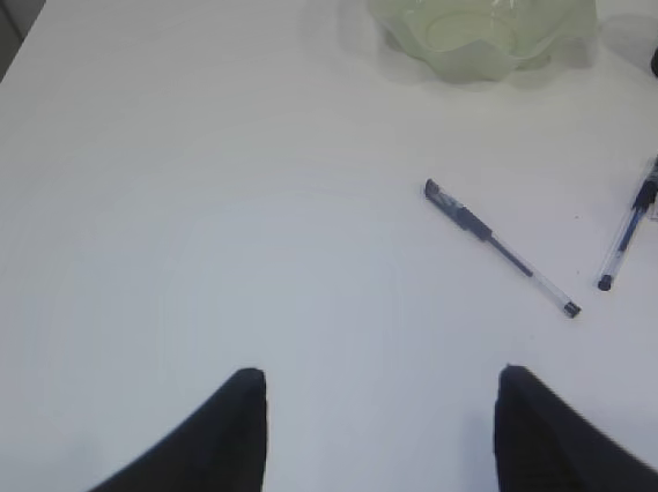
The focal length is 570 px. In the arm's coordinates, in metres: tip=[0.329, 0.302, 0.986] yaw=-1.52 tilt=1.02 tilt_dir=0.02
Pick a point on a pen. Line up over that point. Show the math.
Pen: pixel (497, 246)
Where the gripper would land: below the picture
Gap right in the picture ~ 0.099 m
Gap up in the picture ~ 0.214 m
Picture right, in the arm's axes = (cos(yaw), sin(yaw)) = (cos(-1.52), sin(-1.52)) = (0.051, -0.999)
Picture up, in the arm's axes = (-sin(yaw), cos(yaw)) = (0.999, 0.051)
Move = gap right * picture right + gap up * picture up = 0.099 * (0.051, -0.999) + 0.214 * (0.999, 0.051) = (0.219, -0.088) m
New position = tip + move = (0.329, 0.302) + (0.219, -0.088) = (0.548, 0.214) m
Distance to move = sqrt(0.219**2 + (-0.088)**2) = 0.236 m
Lined up to begin with (within 0.02 m)? 0.236 >= 0.02, so no
